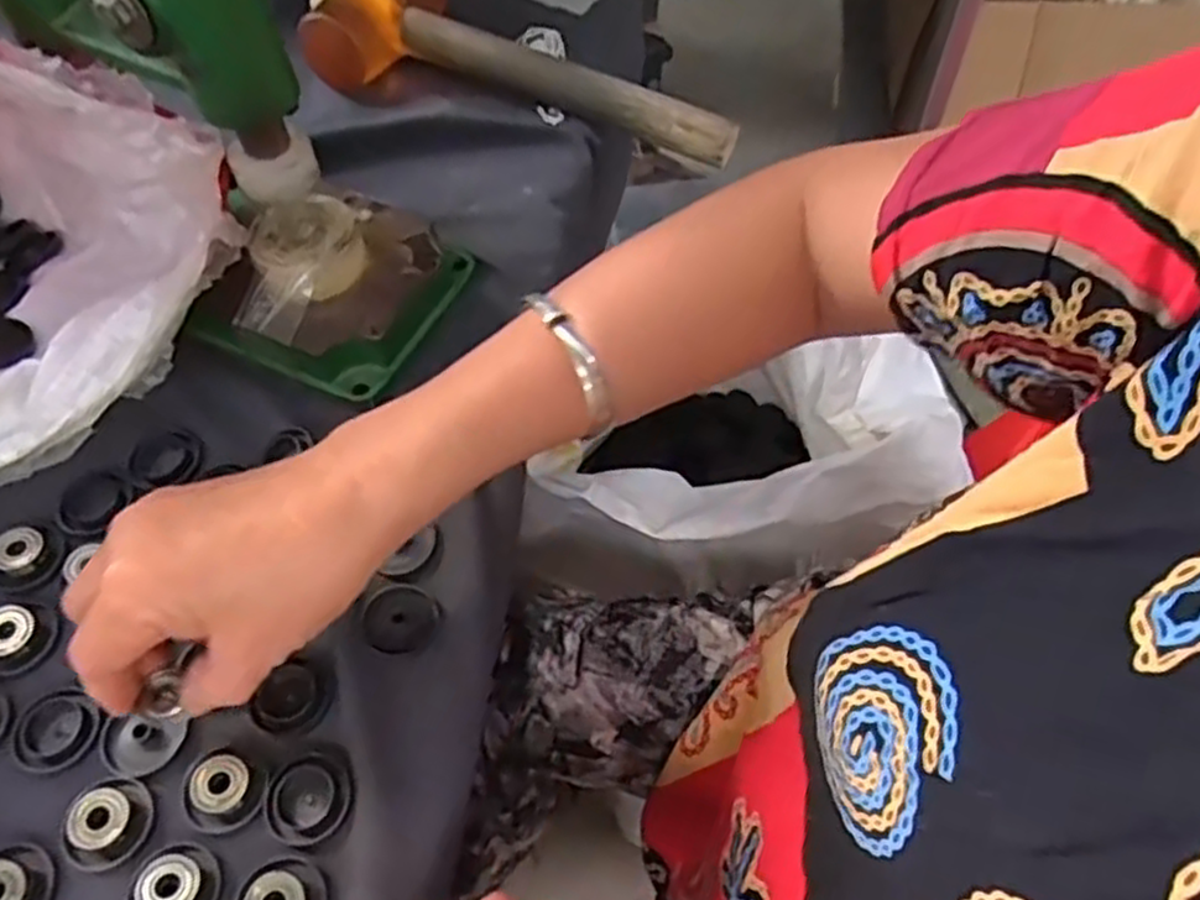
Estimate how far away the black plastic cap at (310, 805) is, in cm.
34.3
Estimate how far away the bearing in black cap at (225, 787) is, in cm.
34.2
